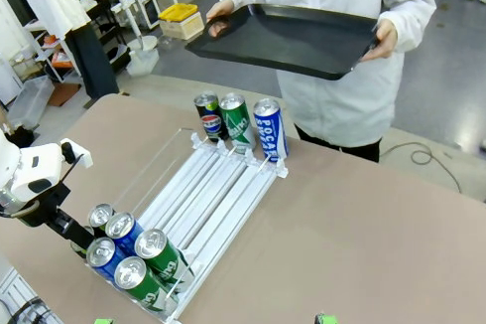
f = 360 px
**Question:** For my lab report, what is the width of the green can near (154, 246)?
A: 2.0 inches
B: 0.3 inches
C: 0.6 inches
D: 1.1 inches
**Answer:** A

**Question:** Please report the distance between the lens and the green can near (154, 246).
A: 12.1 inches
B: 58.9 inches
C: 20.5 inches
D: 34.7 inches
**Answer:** C

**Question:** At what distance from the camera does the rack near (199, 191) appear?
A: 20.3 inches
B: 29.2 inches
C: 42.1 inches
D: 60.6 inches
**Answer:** B

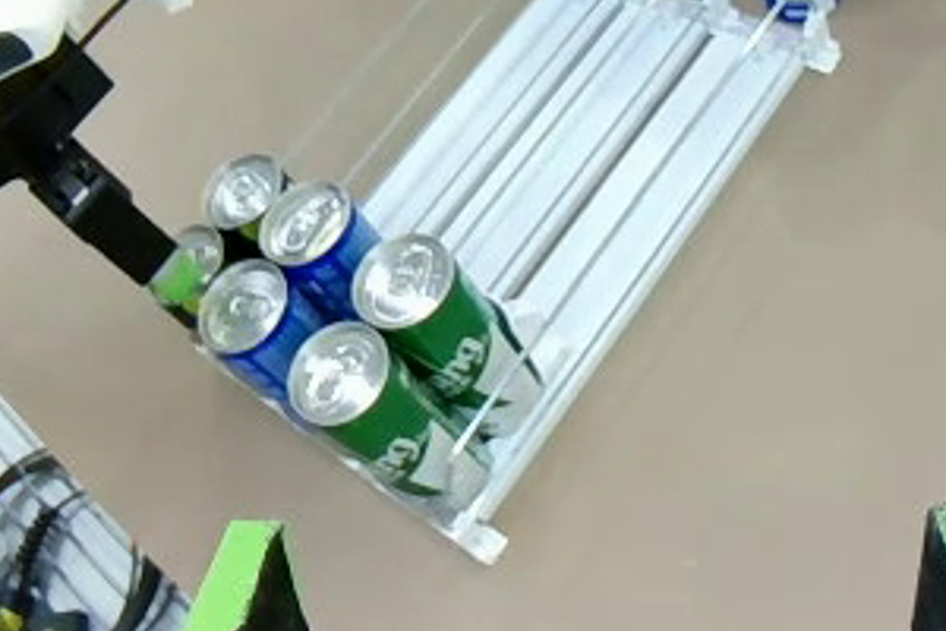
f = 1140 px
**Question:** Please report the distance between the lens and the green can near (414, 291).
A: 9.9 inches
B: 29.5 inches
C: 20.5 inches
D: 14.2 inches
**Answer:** C

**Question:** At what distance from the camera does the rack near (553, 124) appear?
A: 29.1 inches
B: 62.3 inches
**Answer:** A

